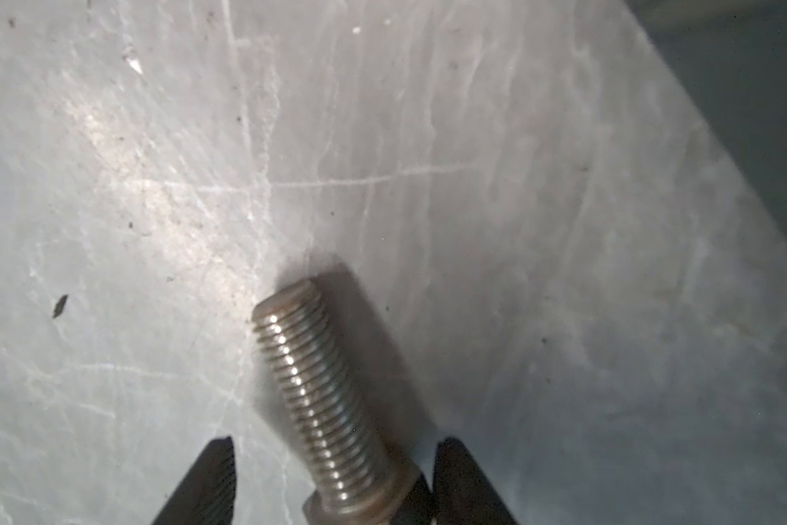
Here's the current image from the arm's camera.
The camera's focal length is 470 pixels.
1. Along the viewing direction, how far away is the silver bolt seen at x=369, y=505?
8.5 cm
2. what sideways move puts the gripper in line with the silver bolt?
right: 0.8 cm
